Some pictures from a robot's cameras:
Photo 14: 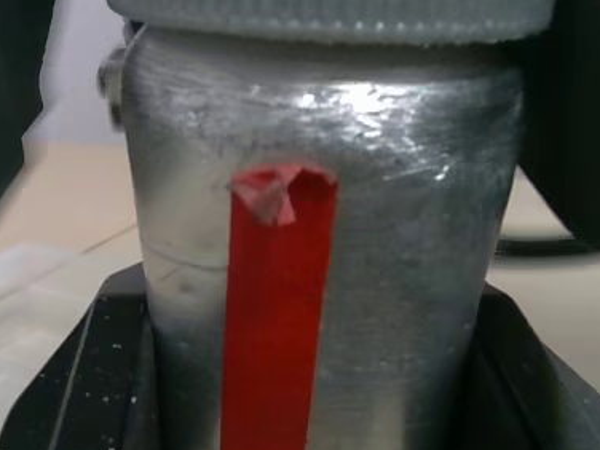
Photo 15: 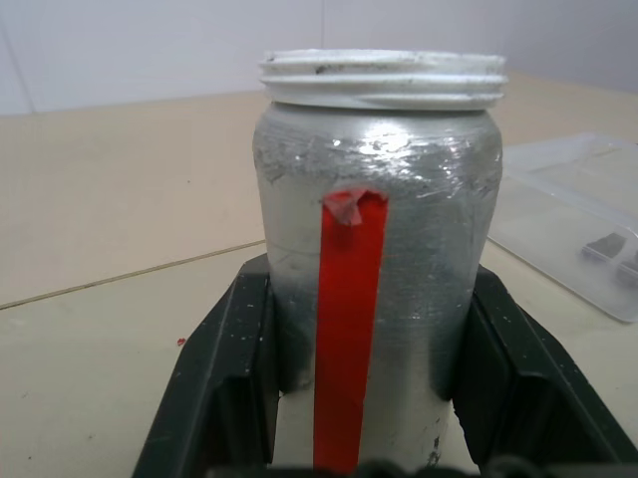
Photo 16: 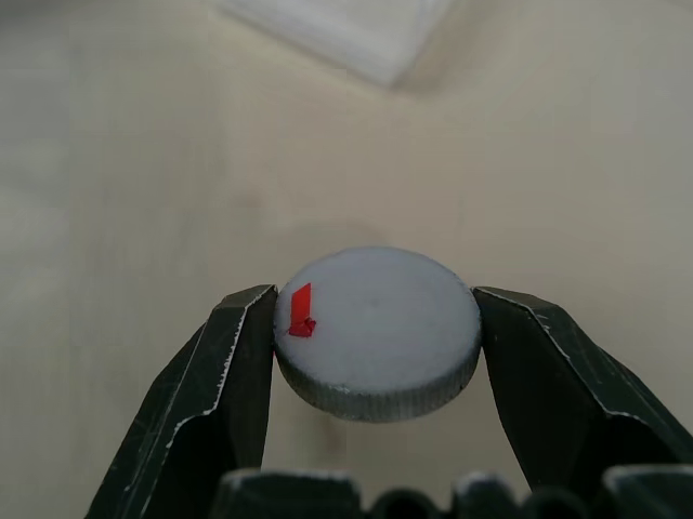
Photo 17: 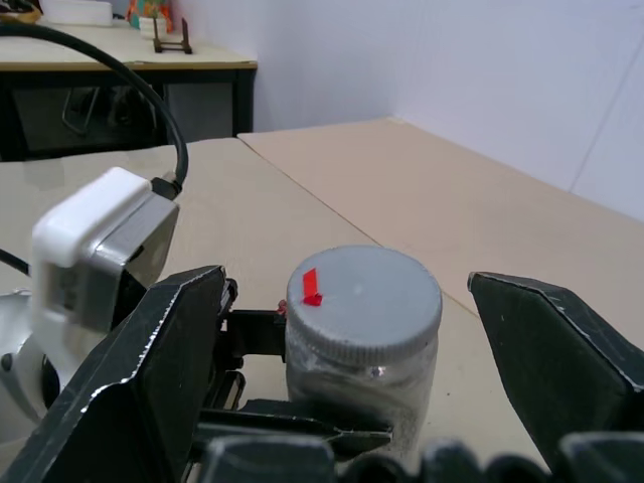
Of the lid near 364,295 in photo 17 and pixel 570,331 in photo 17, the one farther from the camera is the lid near 364,295 in photo 17.
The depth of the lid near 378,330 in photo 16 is 8 centimeters.
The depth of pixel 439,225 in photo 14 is 6 centimeters.
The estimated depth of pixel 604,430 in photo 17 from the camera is 6 centimeters.
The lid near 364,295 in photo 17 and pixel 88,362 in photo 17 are 8 centimeters apart.
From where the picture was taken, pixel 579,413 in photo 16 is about 6 centimeters away.
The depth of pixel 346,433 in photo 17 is 12 centimeters.
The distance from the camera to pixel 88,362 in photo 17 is 6 centimeters.
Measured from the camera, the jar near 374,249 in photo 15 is 6 centimeters away.
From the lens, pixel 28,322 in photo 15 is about 18 centimeters away.
